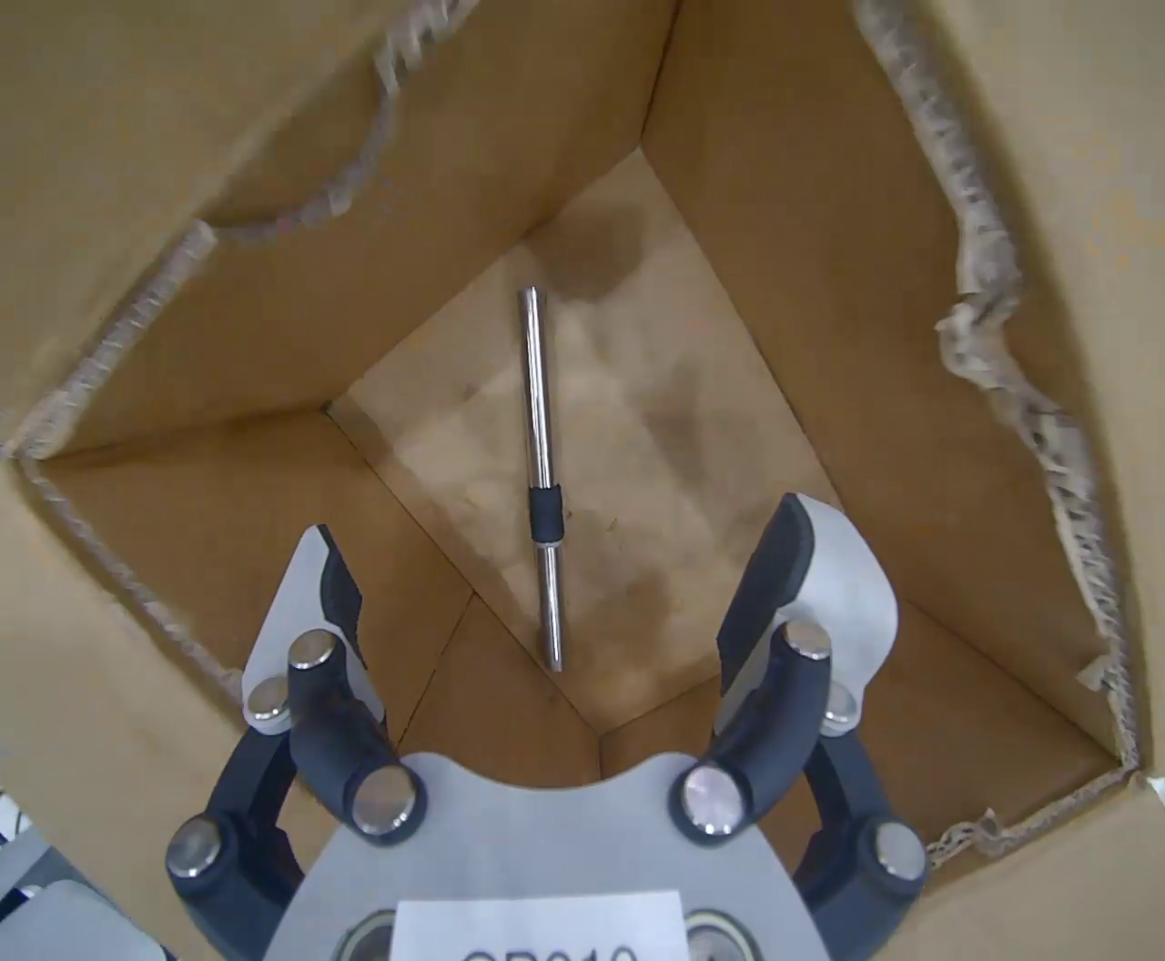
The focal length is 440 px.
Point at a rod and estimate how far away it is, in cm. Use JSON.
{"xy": [537, 391], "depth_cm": 23.9}
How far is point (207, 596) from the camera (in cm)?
13.9
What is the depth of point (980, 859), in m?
0.137
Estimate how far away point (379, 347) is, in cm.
22.8
